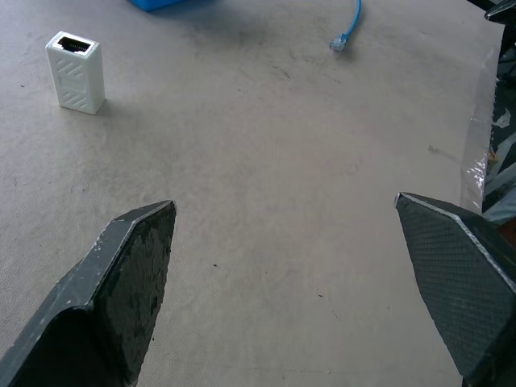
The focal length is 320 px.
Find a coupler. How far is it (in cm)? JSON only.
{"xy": [77, 71], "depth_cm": 17.0}
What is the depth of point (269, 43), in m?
0.289
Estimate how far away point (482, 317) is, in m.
0.062
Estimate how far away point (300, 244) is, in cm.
17.9
